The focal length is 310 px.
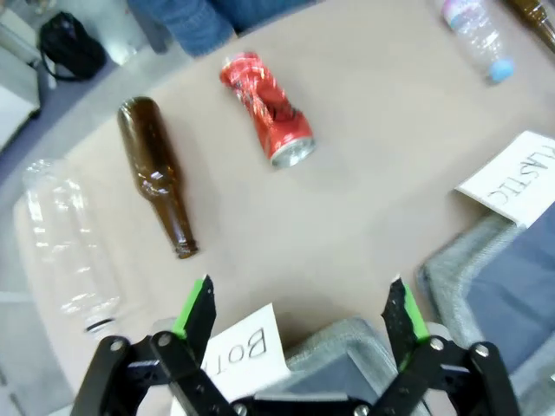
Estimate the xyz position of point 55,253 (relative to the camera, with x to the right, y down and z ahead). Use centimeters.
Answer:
(-29.9, 3.8, 33.2)

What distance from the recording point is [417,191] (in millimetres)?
293

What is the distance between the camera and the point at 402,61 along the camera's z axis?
0.306 meters

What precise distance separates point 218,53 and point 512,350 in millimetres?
479

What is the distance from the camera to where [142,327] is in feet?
1.018

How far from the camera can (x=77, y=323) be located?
0.317 meters

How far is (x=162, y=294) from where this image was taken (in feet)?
1.034

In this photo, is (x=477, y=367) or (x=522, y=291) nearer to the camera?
(x=477, y=367)

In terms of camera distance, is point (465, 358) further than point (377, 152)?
No

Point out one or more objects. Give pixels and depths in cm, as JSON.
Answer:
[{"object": "crushed red can", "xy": [270, 107], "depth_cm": 29.4}]

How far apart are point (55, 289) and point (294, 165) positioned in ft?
1.110

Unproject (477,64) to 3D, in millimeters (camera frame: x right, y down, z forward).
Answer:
(235, -194, 295)

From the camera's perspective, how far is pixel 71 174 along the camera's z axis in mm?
355

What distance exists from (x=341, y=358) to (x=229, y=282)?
137mm

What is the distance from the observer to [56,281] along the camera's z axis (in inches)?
12.83

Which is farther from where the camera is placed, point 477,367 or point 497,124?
point 497,124

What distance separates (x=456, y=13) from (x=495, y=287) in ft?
1.085

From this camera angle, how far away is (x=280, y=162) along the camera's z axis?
30.6 cm
